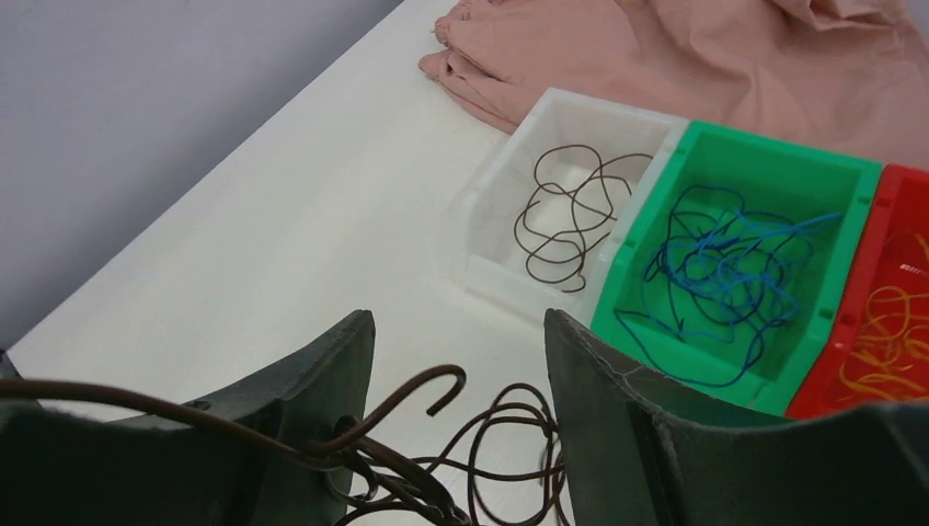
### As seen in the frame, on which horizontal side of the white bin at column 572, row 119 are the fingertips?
Left

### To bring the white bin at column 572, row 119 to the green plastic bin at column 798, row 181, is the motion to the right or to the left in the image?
Right

